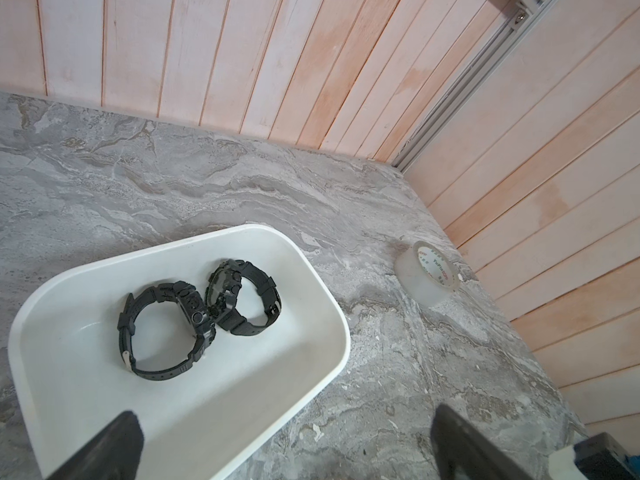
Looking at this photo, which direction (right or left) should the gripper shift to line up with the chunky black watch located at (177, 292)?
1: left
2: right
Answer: 1
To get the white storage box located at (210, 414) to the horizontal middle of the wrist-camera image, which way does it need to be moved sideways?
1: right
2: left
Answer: 1
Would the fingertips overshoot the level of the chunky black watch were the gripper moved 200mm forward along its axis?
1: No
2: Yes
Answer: 2
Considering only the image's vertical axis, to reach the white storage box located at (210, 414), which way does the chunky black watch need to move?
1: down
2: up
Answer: 1
